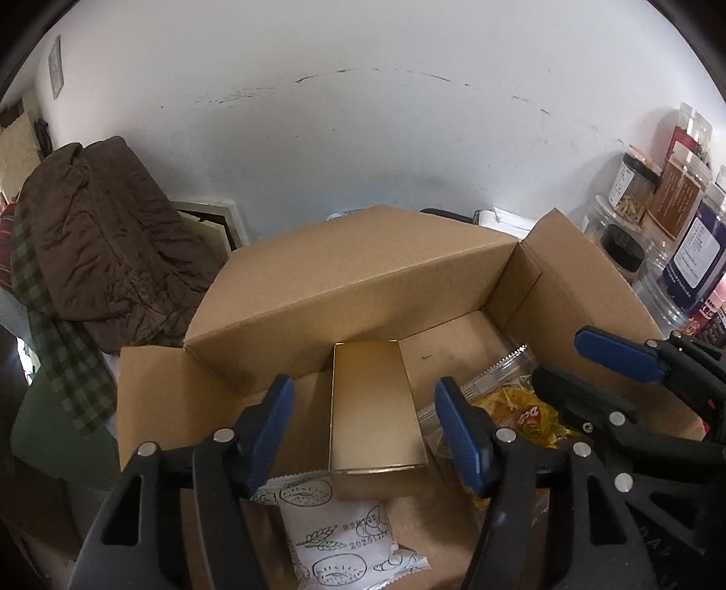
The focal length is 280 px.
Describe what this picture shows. A black gripper with blue pads is over an open cardboard box holding packaged items, with a brown jacket on the left and several jars on the right.
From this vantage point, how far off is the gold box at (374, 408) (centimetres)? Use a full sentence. From the viewpoint of this photo, the gold box at (374, 408) is 13.7 cm away.
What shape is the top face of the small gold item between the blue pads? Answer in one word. Rectangular
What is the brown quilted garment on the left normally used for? It is normally worn to keep a person warm.
